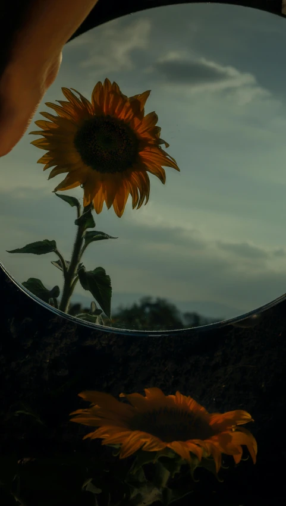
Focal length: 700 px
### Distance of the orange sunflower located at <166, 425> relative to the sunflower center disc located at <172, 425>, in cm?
0.5 centimeters.

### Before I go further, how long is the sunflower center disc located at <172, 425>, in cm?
6.6 centimeters.

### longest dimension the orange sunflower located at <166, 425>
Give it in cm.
14.9 centimeters.

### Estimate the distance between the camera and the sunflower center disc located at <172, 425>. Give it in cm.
55.9 centimeters.

